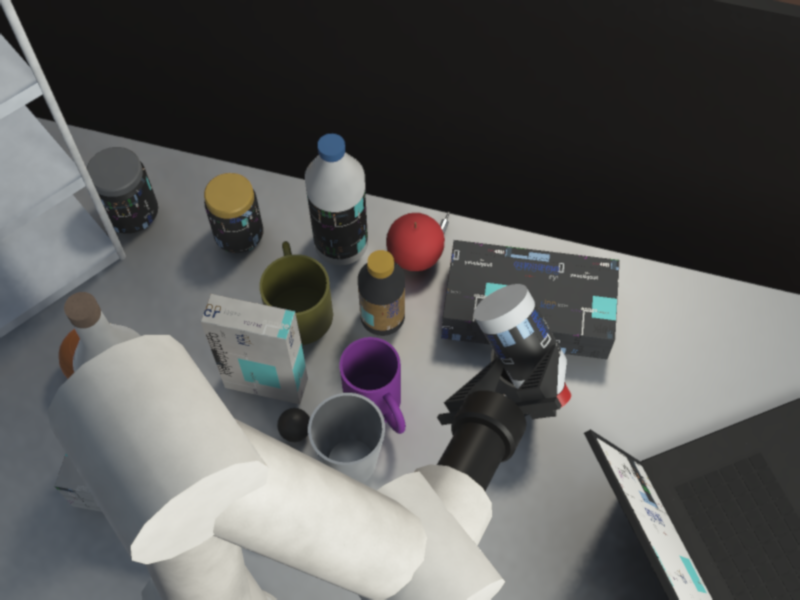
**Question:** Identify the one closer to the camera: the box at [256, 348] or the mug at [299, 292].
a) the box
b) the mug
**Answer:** a) the box

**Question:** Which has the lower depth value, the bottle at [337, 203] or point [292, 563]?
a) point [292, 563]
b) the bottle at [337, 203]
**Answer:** a) point [292, 563]

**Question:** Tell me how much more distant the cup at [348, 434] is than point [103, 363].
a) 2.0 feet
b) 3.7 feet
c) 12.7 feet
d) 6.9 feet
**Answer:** a) 2.0 feet

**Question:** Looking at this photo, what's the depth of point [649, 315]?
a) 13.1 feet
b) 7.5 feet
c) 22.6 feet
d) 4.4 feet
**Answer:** d) 4.4 feet

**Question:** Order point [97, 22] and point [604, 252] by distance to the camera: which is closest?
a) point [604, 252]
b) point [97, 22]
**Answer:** a) point [604, 252]

